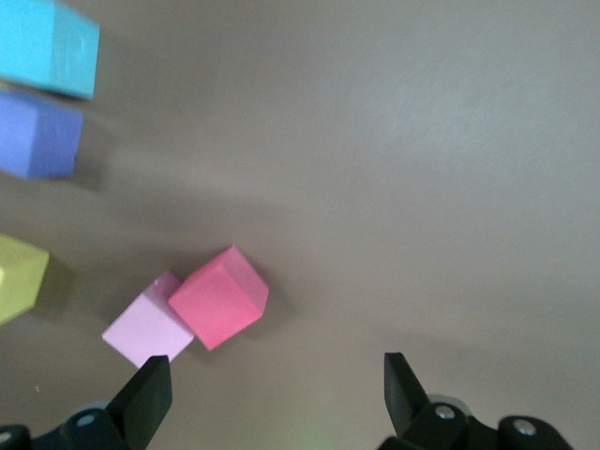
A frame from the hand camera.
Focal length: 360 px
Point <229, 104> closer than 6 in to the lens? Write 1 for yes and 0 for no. 0
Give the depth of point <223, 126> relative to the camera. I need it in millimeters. 338 mm.
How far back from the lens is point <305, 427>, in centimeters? 40.6 cm.
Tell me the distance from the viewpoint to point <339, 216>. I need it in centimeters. 35.4 cm.
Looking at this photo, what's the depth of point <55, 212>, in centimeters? 35.9 cm.
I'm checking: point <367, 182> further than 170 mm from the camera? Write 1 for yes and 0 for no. 1
